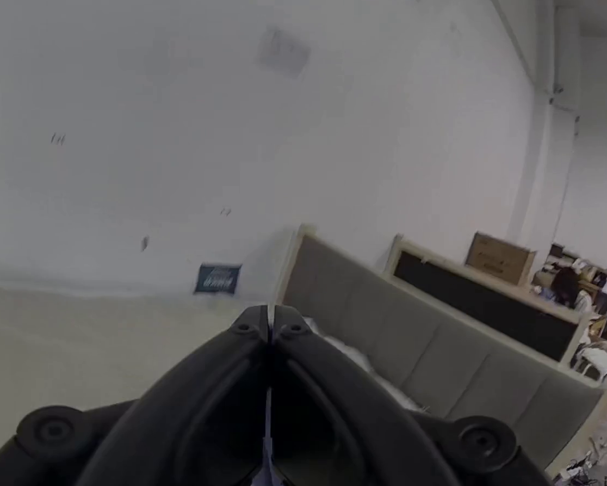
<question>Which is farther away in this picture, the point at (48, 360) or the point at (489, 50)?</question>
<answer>the point at (489, 50)</answer>
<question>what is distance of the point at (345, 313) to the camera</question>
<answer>Around 100.2 centimeters.</answer>
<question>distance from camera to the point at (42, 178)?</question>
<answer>65.3 centimeters or so.</answer>
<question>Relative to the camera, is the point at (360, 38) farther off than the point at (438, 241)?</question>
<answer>No.</answer>
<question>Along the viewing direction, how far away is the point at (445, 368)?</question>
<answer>About 72.6 centimeters.</answer>
